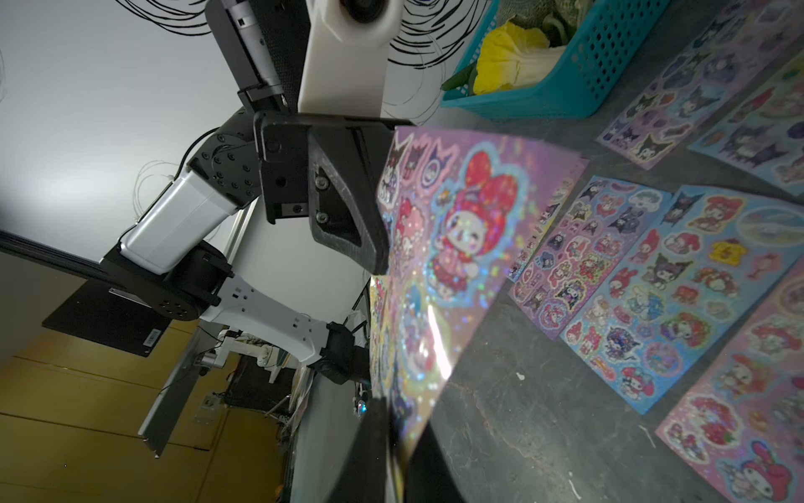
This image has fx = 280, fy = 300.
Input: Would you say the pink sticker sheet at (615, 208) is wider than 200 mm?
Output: No.
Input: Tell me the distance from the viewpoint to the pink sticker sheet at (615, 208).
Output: I'd estimate 29.5 cm.
